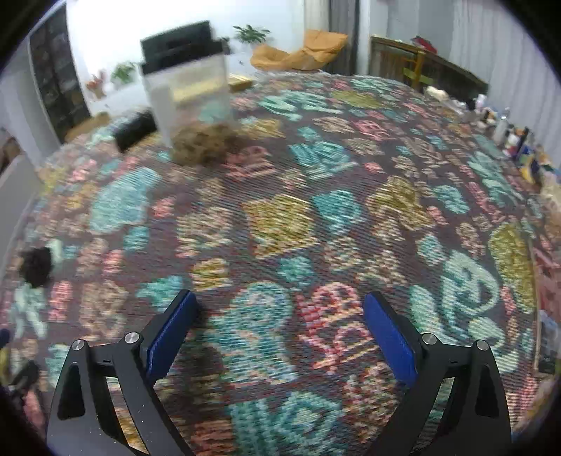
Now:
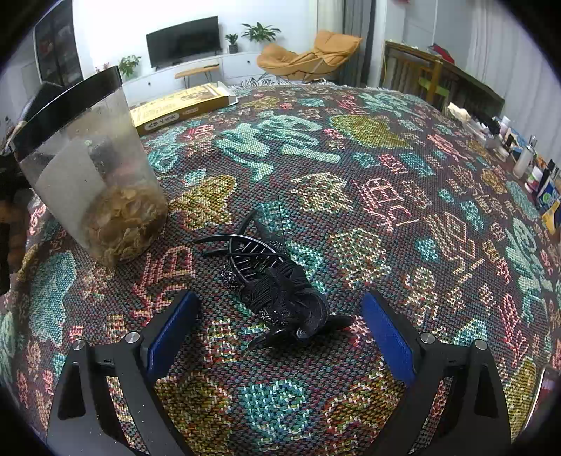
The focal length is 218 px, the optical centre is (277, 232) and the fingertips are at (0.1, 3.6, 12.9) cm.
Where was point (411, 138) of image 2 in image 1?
[389, 104]
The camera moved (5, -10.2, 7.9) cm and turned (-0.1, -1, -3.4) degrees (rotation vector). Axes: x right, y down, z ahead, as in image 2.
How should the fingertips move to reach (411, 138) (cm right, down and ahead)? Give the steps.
Same point in image 1: (389, 104)
Lens distortion: too large to triangulate
Depth by eye: about 23.6 cm
Right of the camera: about 18.4 cm
Down from the camera: about -12.9 cm
Offset = (right, down, depth) - fingertips = (18.4, -12.9, 23.6) - (0.1, 3.6, 12.9) = (18.3, -16.5, 10.7) cm
If I closed now, would that point be between the fingertips? no
